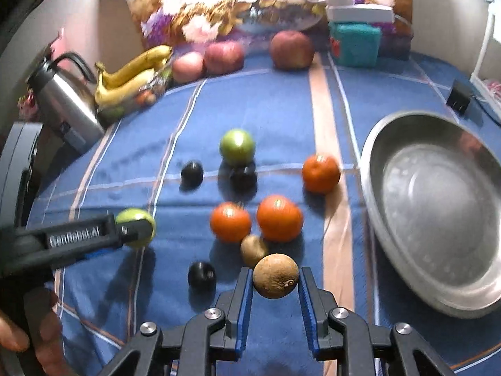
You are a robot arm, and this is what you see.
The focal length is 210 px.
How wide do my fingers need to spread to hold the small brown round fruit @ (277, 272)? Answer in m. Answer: 0.026 m.
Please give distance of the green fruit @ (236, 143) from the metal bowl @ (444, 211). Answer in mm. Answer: 228 mm.
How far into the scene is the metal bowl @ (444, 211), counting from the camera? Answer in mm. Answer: 173 mm.
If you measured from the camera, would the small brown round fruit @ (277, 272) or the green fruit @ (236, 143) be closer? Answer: The small brown round fruit.
